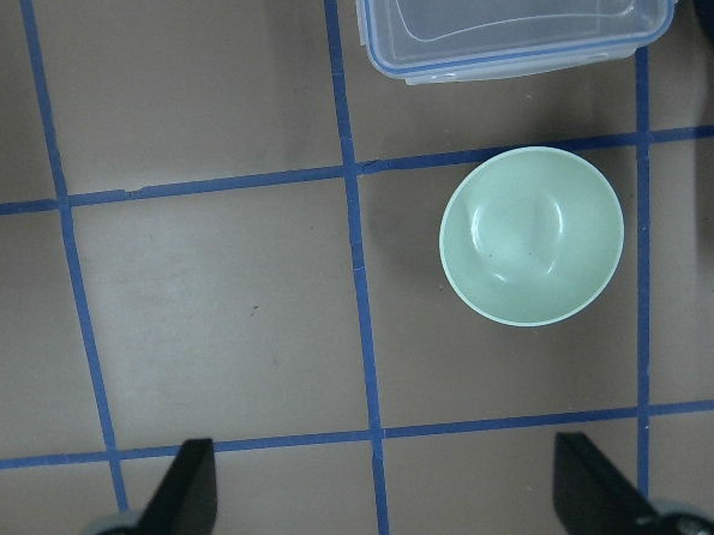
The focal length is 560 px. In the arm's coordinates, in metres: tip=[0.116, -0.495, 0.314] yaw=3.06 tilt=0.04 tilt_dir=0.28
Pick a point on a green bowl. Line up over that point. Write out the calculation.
Green bowl: at (531, 238)
Where the gripper would land: (368, 267)
Gap right in the picture ≈ 0.135 m
Gap up in the picture ≈ 0.023 m
Picture right, in the arm's axes = (cos(yaw), sin(yaw)) = (cos(3.06), sin(3.06)) = (-0.997, 0.082)
Picture up, in the arm's axes = (-sin(yaw), cos(yaw)) = (-0.082, -0.997)
Move = gap right × picture right + gap up × picture up = 0.135 × (-0.997, 0.082) + 0.023 × (-0.082, -0.997) = (-0.136, -0.012) m
New position = tip + move = (0.116, -0.495) + (-0.136, -0.012) = (-0.020, -0.507) m
Length of the move = √((-0.136)² + (-0.012)²) = 0.137 m
Lined up before moving (within 0.02 m)? 0.137 ≥ 0.02, so no
